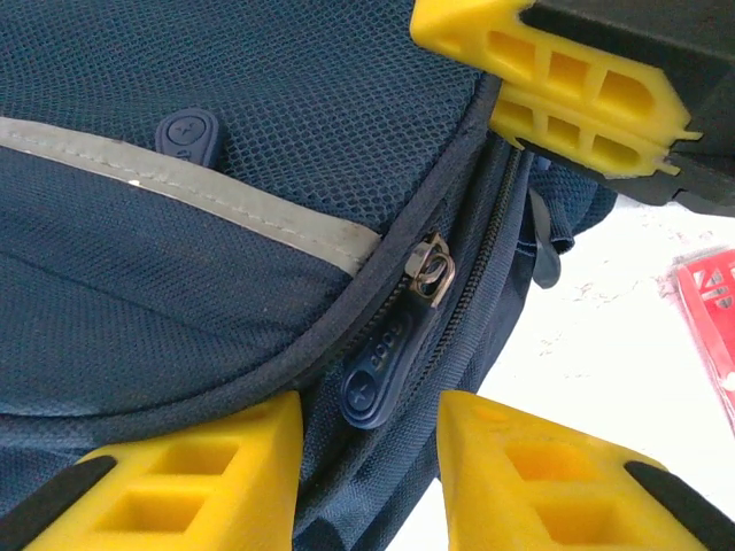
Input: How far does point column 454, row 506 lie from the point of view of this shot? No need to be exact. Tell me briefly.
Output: Estimated at 82 mm.
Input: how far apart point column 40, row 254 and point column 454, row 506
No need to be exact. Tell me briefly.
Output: Around 93 mm.
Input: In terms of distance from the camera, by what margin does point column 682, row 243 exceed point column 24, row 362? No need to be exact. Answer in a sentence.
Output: I'd say 270 mm.
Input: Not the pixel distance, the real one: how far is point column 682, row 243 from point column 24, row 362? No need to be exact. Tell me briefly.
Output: Around 405 mm.
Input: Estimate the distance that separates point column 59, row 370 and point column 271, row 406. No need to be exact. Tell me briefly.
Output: Straight line: 35 mm.
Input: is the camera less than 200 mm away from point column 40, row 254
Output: Yes
